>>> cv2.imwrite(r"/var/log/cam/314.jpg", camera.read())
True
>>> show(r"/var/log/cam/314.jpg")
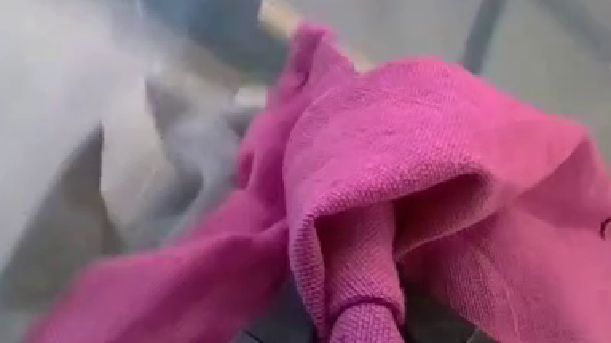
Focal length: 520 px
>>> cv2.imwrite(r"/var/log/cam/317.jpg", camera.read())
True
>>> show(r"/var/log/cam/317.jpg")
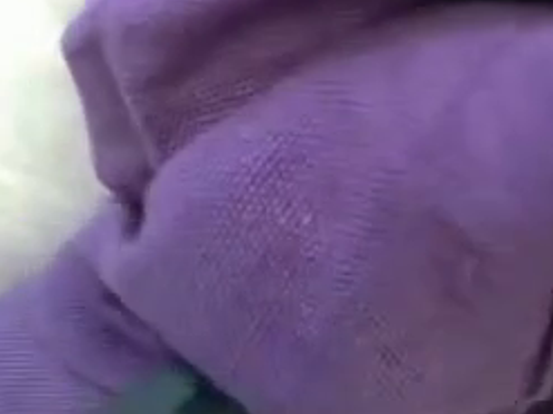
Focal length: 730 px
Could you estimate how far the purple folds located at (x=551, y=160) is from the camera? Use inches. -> 3.0 inches
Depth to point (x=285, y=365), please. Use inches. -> 3.0 inches
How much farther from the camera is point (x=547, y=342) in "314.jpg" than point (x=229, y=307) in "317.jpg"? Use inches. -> 0.9 inches
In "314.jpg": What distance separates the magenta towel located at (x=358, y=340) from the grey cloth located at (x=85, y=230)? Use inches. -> 6.0 inches
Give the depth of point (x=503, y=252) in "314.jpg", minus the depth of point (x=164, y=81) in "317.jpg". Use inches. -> 1.1 inches
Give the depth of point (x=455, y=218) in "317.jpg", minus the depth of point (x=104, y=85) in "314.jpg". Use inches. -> -5.6 inches
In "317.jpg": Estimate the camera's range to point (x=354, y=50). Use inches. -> 3.3 inches
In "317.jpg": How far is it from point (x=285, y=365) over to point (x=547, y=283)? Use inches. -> 1.2 inches
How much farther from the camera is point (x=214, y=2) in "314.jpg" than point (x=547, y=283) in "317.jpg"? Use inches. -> 6.7 inches
